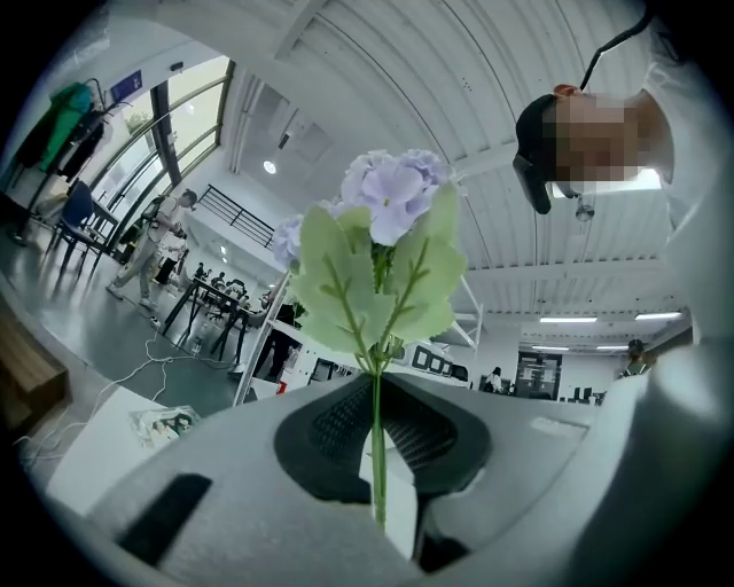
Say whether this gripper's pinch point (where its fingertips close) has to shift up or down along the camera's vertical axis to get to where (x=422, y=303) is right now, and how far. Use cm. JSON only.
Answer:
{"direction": "up", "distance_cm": 4.7}

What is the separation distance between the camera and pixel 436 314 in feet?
0.326

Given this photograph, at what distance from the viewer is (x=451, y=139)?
119.2 centimetres

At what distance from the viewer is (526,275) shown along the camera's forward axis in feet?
7.526

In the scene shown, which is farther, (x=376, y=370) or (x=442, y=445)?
(x=376, y=370)

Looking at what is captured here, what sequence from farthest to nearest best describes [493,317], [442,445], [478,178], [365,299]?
1. [493,317]
2. [478,178]
3. [365,299]
4. [442,445]

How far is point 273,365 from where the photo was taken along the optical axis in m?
1.664

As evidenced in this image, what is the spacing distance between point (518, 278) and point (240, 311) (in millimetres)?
4191

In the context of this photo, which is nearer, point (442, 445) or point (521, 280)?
point (442, 445)

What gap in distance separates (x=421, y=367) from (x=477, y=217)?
1883mm

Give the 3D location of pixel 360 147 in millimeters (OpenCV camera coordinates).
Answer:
(-119, -1540, 1524)

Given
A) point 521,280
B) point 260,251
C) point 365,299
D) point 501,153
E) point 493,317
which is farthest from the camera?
point 260,251

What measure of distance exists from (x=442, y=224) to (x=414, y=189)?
0.029 meters

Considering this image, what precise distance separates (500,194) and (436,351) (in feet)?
5.772

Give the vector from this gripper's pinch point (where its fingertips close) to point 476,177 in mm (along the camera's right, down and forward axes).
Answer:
(1057, -1224, 1304)

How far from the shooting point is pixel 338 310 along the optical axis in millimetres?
96

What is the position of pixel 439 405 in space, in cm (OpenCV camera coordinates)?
(3.1, 5.1, 6.7)

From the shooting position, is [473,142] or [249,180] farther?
[249,180]

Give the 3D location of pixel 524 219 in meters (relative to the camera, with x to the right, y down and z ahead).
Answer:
(1.815, -0.861, 1.570)

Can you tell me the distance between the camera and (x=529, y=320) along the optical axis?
10.832 feet

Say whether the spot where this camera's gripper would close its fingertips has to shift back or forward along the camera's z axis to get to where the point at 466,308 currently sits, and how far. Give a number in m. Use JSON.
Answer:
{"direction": "forward", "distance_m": 1.789}

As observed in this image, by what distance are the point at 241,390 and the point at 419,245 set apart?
3.674ft

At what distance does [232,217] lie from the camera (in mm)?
4221

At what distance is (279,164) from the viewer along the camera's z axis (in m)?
3.911

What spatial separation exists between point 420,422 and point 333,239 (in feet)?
0.341

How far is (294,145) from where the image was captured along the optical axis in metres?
3.262

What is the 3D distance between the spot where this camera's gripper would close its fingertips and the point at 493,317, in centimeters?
500.5
